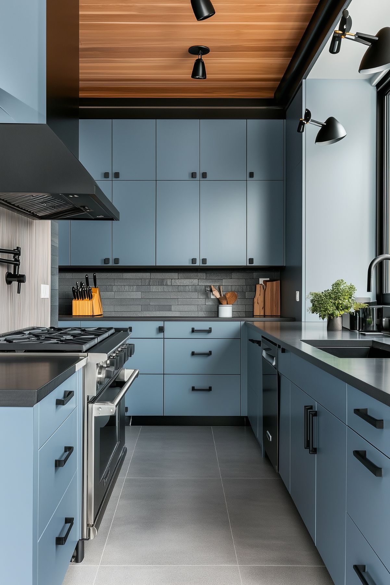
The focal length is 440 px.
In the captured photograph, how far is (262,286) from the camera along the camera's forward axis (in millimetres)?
4133

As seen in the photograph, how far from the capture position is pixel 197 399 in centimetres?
364

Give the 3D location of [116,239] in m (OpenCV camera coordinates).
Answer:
(-0.70, -0.47, 3.92)

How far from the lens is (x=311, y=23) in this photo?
2.78m

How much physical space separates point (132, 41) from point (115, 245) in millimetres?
1602

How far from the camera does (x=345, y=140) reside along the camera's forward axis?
332 cm

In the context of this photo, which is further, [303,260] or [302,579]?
[303,260]

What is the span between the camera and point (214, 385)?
3643mm

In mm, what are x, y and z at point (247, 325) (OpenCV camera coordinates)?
(424, 268, 3551)

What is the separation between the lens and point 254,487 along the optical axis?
2465 millimetres

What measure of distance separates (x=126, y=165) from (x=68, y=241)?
843mm

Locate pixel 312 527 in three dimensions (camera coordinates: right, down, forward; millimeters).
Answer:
(448, 895, 1685)

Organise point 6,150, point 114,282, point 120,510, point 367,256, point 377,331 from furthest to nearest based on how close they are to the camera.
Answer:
point 114,282
point 367,256
point 377,331
point 120,510
point 6,150

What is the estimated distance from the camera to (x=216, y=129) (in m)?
3.90

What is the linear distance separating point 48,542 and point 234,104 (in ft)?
11.9

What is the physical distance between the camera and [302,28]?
2.86 metres

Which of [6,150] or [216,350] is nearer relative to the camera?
[6,150]

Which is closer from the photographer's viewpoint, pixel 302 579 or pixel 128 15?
pixel 302 579

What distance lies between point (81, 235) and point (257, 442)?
7.46ft

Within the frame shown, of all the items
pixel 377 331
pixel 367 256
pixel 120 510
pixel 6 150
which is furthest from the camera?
pixel 367 256

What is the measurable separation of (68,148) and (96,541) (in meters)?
1.65

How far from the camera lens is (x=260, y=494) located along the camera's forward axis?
2.37m

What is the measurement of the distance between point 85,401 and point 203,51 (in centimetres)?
258
